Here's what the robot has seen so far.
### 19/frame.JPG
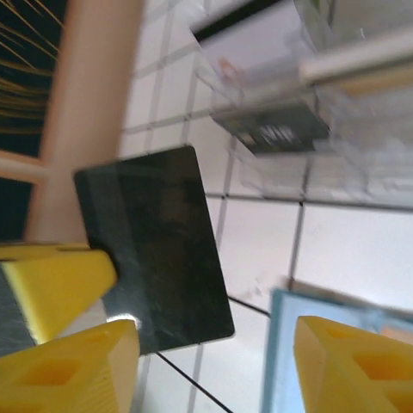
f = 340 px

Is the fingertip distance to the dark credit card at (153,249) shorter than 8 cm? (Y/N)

Y

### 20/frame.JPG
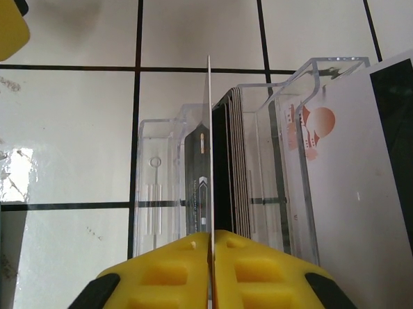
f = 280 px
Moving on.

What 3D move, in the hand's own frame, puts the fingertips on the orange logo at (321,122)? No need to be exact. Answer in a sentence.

The TCP reaches the orange logo at (321,122) after a tool-frame translation of 4 cm right, 3 cm up and 4 cm forward.

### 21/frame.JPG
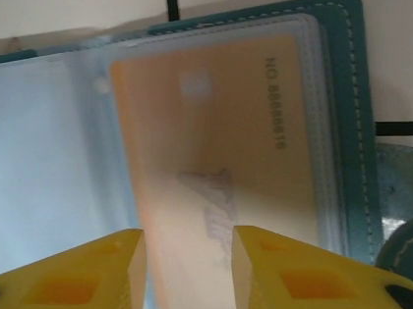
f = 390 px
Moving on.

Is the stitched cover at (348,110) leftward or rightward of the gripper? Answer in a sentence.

To line up with the stitched cover at (348,110), the gripper must shift right.

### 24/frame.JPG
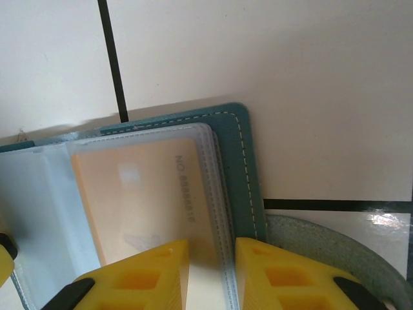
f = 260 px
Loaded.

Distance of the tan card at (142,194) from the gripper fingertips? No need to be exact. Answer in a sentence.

The tan card at (142,194) is located 3 cm from the end effector's fingertips.

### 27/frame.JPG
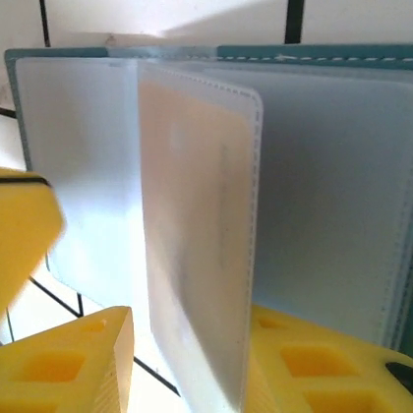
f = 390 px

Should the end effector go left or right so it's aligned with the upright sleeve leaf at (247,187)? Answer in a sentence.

To reach the upright sleeve leaf at (247,187), the hand has to go right.

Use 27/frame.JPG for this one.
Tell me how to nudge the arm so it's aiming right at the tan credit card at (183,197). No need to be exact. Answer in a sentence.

To point right at the tan credit card at (183,197), I need to shift 0 cm right and 3 cm up.

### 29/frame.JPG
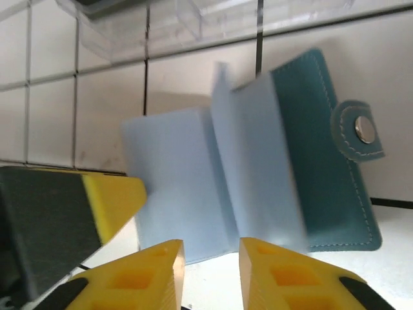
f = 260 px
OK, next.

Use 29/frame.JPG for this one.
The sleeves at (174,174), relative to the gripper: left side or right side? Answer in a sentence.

Relative to the gripper, the sleeves at (174,174) are on the left.

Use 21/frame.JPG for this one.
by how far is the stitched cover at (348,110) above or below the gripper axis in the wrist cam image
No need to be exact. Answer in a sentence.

According to the wrist camera, the stitched cover at (348,110) sits relative to the claw's center line at 3 cm up.

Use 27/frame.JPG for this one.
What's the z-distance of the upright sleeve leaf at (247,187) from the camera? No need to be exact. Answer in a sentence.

The upright sleeve leaf at (247,187) lies at roughly 7 cm from the camera.

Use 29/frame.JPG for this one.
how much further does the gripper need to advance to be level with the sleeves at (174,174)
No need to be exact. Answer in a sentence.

Along the gripper's pointing direction, the sleeves at (174,174) lie ahead of the fingertips by 8 cm.

